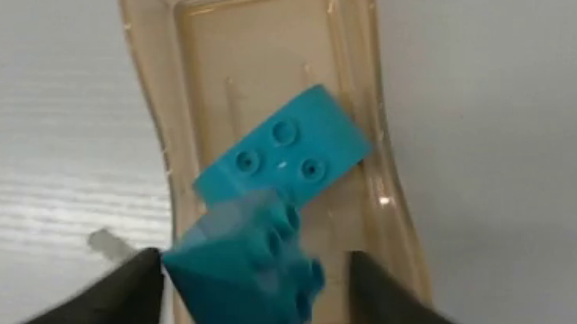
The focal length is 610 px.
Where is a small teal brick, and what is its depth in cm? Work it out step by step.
Location: (306, 144)
Edge pixels: (253, 129), (309, 200)
Size in pixels = sqrt((309 - 253)^2 + (200 - 129)^2) = 90 px
Physical size ≈ 3.1 cm
Distance = focal length * physical size / size in pixels = 610 * 3.1 / 90 = 21.0 cm
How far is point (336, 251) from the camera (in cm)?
25.2
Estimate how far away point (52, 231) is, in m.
0.259
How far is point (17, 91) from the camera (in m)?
0.261
